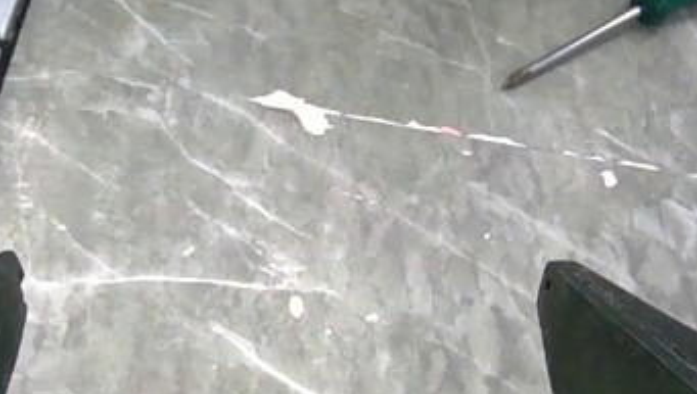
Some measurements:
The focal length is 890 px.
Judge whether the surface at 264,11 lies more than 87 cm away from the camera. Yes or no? no
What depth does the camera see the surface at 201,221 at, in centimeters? 34.7 cm
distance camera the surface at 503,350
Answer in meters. 0.343 m
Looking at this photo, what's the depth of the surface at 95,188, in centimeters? 34.6 cm
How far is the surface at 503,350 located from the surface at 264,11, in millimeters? 175 mm
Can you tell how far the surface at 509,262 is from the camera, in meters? 0.357 m
